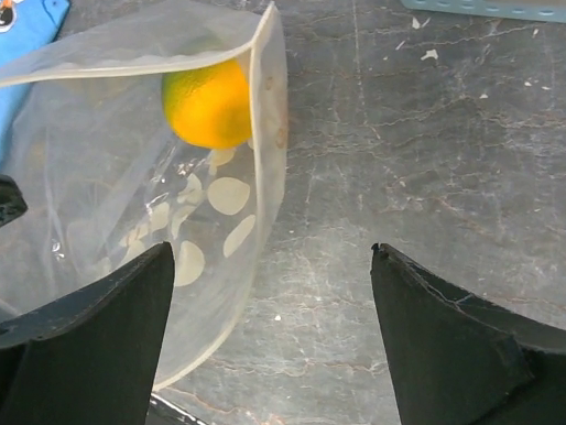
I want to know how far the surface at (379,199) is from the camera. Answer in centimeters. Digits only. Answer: 31.8
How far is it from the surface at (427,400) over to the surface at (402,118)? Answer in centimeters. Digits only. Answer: 24.3
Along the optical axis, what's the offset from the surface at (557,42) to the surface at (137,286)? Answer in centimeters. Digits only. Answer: -15.7
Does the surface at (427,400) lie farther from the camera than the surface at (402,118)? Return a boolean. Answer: false
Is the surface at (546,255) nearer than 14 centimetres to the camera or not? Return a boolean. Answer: false
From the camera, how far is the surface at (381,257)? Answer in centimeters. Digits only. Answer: 13.8
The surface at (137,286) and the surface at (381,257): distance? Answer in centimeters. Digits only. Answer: 7.4
